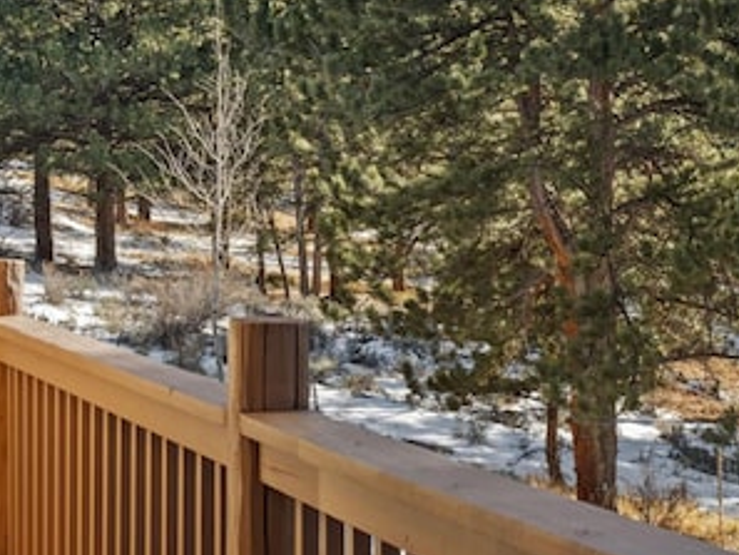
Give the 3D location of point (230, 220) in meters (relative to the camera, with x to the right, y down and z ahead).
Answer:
(-2.10, -0.88, 19.44)

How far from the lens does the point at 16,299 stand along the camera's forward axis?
3502mm

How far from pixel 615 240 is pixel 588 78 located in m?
1.42

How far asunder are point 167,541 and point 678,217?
907cm

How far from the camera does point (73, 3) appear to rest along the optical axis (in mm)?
20816

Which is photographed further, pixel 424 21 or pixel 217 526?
pixel 424 21

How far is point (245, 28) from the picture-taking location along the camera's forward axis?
1790 cm

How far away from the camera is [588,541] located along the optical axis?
132 centimetres

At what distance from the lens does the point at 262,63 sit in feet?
64.1

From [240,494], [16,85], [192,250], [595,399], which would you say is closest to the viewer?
[240,494]

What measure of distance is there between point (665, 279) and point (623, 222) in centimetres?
63

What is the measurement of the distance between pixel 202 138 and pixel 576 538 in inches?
672

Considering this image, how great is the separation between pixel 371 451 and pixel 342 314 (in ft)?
35.8

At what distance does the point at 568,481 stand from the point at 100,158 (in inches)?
382

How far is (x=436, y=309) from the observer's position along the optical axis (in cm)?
1194

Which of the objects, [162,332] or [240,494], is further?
[162,332]

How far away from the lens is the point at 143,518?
2663mm

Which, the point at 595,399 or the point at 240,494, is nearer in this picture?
the point at 240,494

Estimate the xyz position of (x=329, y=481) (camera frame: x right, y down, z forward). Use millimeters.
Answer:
(-56, 294, 1879)

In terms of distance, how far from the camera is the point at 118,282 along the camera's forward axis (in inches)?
781

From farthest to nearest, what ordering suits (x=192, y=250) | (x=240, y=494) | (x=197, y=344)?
(x=192, y=250) → (x=197, y=344) → (x=240, y=494)

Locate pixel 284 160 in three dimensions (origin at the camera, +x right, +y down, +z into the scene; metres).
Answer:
(-1.36, -1.90, 20.57)

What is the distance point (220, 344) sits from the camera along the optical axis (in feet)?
51.6
